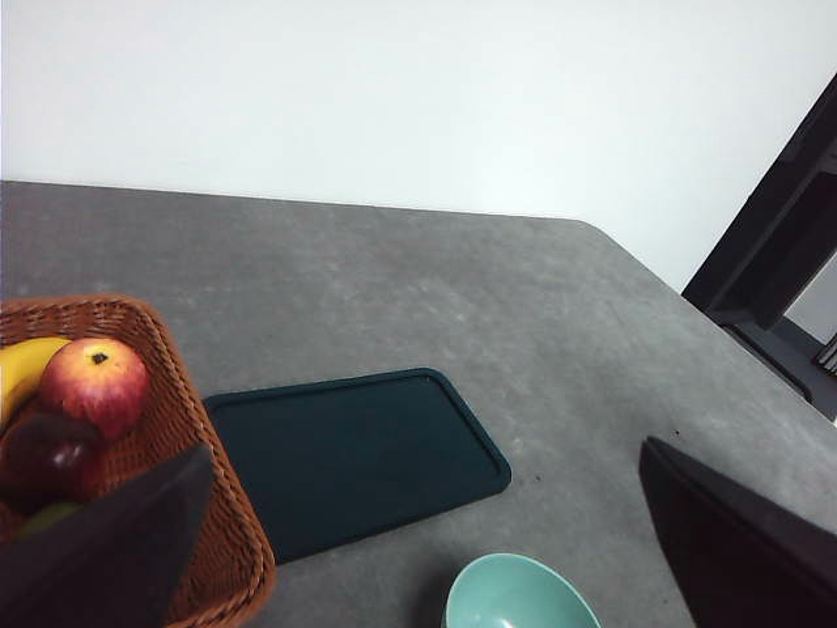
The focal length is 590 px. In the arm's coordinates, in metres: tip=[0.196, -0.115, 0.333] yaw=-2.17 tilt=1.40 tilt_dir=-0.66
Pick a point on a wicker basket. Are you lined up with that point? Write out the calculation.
Wicker basket: pixel (230, 572)
Where the gripper would land if it went straight down: below the image
Error right in the image ~ -0.041 m
Error up in the image ~ 0.143 m
Image right, in the arm's axes = (cos(yaw), sin(yaw)) = (cos(-2.17), sin(-2.17)) = (-0.564, -0.826)
Image up, in the arm's axes = (-sin(yaw), cos(yaw)) = (0.826, -0.564)
Move = error right * image right + error up * image up = -0.041 * (-0.564, -0.826) + 0.143 * (0.826, -0.564) = (0.141, -0.047) m
Goal = tip + move = (0.196, -0.115) + (0.141, -0.047) = (0.337, -0.162) m
Distance to move = sqrt(0.141**2 + (-0.047)**2) = 0.149 m
Lined up (within 0.02 m)? 0.149 >= 0.02, so no
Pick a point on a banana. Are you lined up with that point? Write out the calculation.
Banana: pixel (24, 360)
Where the gripper would land if it went straight down: below the image
Error right in the image ~ -0.221 m
Error up in the image ~ 0.254 m
Image right, in the arm's axes = (cos(yaw), sin(yaw)) = (cos(-2.17), sin(-2.17)) = (-0.564, -0.826)
Image up, in the arm's axes = (-sin(yaw), cos(yaw)) = (0.826, -0.564)
Move = error right * image right + error up * image up = -0.221 * (-0.564, -0.826) + 0.254 * (0.826, -0.564) = (0.334, 0.039) m
Goal = tip + move = (0.196, -0.115) + (0.334, 0.039) = (0.530, -0.076) m
Distance to move = sqrt(0.334**2 + 0.039**2) = 0.336 m
Lined up (within 0.02 m)? 0.336 >= 0.02, so no
